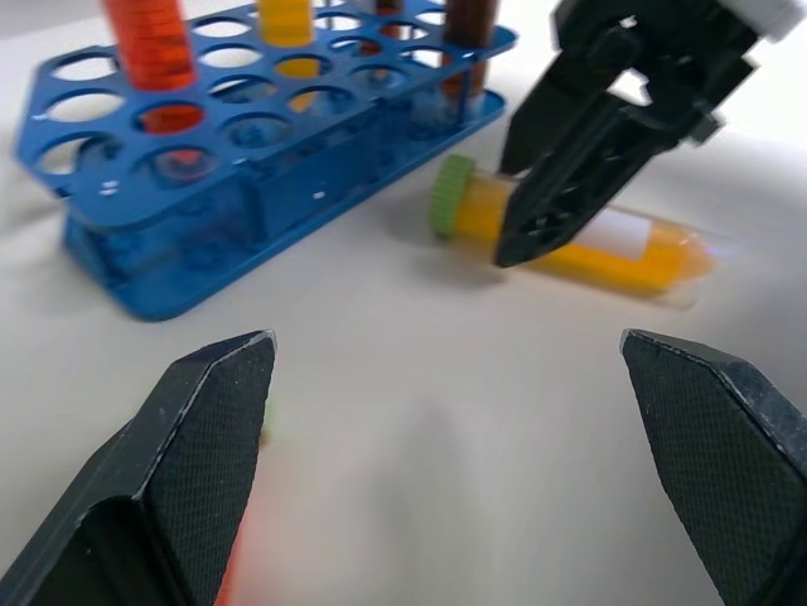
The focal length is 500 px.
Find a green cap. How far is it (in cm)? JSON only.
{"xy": [458, 167], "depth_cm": 21.0}
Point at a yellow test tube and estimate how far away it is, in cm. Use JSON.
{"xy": [634, 253], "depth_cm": 19.2}
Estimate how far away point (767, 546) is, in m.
0.061
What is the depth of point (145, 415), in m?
0.065
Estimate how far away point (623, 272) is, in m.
0.197
